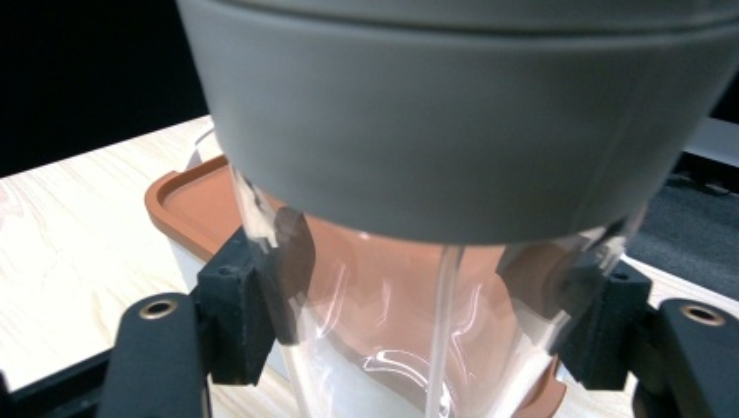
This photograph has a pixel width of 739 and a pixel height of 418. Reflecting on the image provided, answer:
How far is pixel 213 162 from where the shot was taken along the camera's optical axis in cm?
27.1

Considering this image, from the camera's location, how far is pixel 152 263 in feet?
1.06

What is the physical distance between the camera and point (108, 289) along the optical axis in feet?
0.97

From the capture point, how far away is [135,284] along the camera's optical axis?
303 mm

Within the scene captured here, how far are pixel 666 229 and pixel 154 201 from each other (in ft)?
5.94

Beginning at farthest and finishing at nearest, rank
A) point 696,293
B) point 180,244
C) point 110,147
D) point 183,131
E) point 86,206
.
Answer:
point 183,131 > point 110,147 > point 86,206 > point 696,293 > point 180,244

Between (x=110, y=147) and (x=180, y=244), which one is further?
(x=110, y=147)

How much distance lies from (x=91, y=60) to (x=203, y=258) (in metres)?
0.89

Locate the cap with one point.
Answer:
(454,114)

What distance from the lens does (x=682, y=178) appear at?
1776 mm

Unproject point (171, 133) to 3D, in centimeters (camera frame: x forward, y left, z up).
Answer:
(51.6, 26.9, 10.5)

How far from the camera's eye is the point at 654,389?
66 millimetres

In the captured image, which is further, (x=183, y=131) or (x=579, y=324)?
(x=183, y=131)

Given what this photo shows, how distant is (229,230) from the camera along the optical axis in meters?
0.23

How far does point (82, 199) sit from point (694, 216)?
2024 millimetres

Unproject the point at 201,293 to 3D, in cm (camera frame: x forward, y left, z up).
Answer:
(7.3, 3.2, -1.6)

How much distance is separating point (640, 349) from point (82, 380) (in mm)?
98

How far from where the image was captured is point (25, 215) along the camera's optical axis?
362 mm
